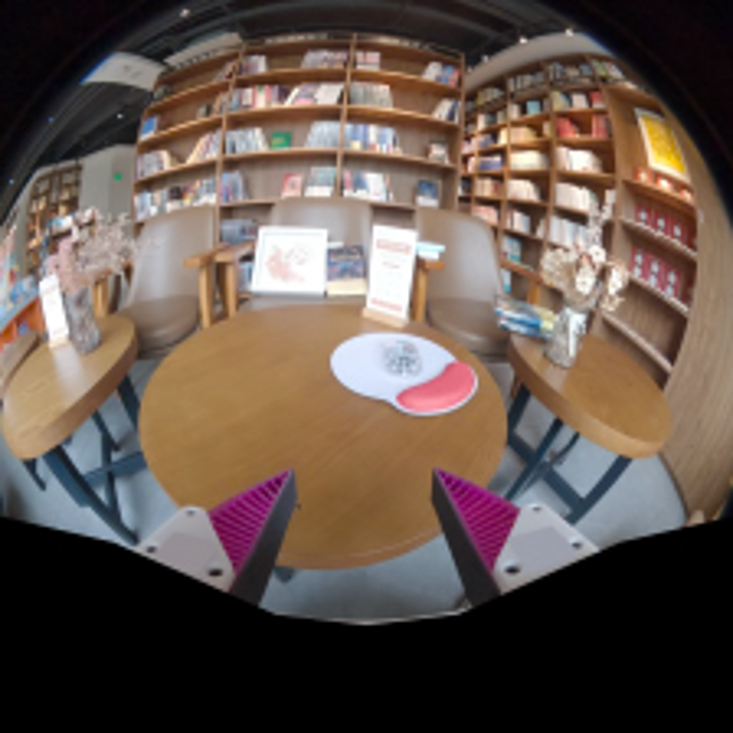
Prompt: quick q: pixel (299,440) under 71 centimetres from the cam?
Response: Yep

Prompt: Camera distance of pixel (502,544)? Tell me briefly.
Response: The depth is 7.5 centimetres.

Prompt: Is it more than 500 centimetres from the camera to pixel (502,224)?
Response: Nope

